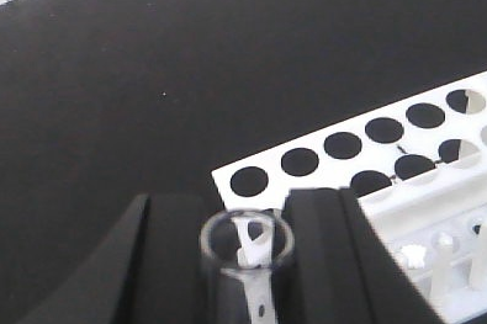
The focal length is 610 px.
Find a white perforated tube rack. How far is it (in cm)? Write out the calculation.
Position in the image: (416, 173)
Opposite edges: (391, 103), (471, 318)
Size in the image = sqrt((471 - 391)^2 + (318 - 103)^2) = 229 px
True size ≈ 14.0 cm
Depth = focal length * true size / size in the image = 610 * 14.0 / 229 = 37.3 cm
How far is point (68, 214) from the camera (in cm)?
47.4
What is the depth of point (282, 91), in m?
0.549
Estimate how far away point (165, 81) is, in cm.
57.9
